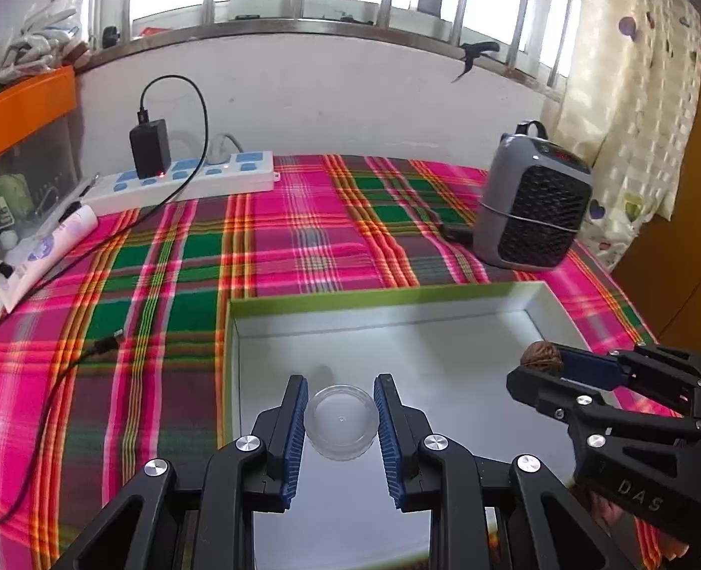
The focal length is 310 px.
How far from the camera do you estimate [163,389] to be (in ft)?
0.502

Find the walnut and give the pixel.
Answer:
(543, 354)

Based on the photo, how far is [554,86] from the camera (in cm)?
47.5

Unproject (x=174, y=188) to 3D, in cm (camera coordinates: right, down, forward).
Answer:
(-19.7, -11.3, 29.7)

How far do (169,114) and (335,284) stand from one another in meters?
0.418

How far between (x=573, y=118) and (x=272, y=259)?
68.4 cm

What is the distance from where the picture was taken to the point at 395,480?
6.8 centimetres

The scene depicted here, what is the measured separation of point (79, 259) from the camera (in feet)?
0.721

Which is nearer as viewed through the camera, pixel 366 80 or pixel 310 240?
pixel 310 240

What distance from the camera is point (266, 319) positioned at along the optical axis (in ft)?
0.596

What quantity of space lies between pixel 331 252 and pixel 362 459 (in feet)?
0.562

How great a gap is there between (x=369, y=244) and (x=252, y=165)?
0.171m

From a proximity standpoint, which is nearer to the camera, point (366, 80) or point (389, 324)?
point (389, 324)

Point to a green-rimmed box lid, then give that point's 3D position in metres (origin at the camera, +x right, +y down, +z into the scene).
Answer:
(390, 293), at (0.025, 0.005, 0.193)

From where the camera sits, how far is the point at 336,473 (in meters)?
0.136

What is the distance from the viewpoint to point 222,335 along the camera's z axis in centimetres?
18.8

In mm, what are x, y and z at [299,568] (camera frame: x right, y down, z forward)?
(-23, 131, 96)

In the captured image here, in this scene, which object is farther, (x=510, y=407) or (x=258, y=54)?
(x=258, y=54)

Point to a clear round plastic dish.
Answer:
(340, 422)

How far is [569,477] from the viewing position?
0.441ft

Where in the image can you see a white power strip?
(223,184)
